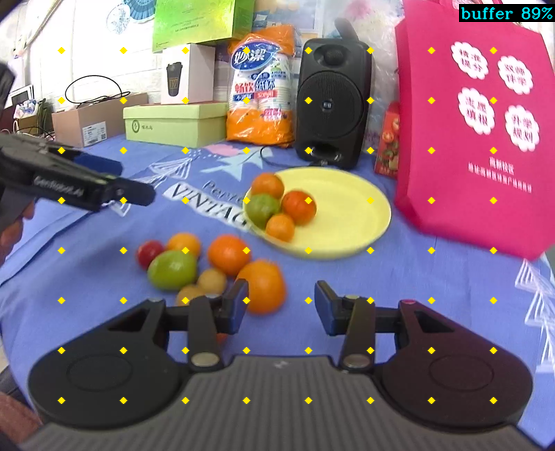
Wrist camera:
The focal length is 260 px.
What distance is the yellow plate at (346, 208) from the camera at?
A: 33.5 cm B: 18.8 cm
A
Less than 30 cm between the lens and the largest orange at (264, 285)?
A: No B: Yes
B
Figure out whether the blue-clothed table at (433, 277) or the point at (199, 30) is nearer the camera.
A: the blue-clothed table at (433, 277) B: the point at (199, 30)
A
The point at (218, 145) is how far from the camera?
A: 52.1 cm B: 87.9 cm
A
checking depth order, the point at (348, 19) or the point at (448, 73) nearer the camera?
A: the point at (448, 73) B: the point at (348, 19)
A
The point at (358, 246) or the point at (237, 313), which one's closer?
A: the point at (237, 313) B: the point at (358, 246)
A
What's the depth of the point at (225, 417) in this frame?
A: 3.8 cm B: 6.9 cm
A
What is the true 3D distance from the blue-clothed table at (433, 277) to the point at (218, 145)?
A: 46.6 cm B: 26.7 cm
A
